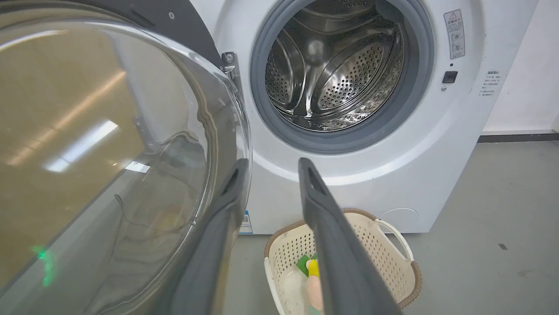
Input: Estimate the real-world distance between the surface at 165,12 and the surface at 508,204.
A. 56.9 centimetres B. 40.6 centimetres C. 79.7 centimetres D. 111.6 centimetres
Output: D
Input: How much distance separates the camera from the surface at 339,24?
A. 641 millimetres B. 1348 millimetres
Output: A
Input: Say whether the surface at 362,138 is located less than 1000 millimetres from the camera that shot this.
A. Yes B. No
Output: A
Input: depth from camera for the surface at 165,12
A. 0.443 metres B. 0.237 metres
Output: B
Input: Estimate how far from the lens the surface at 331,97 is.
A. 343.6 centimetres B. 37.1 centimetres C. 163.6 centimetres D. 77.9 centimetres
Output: D
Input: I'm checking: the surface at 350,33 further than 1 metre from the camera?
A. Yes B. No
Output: B
